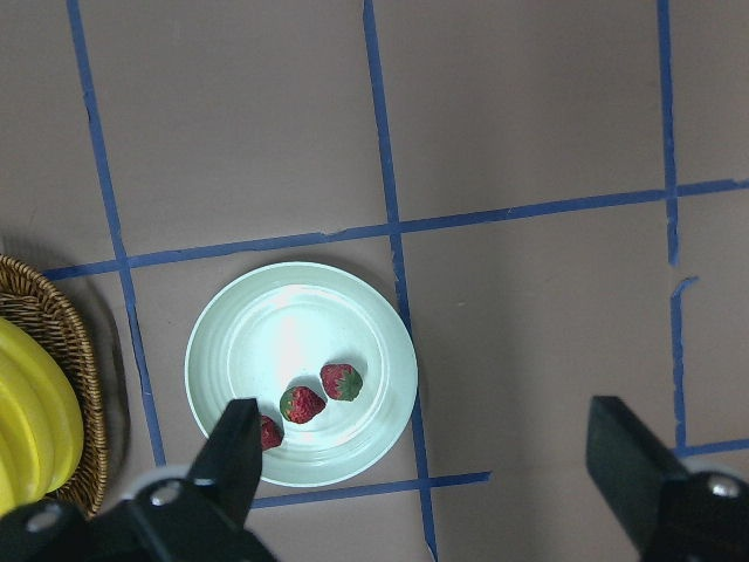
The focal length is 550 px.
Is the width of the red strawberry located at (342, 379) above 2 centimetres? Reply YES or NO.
YES
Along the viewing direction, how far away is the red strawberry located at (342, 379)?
approximately 457 millimetres
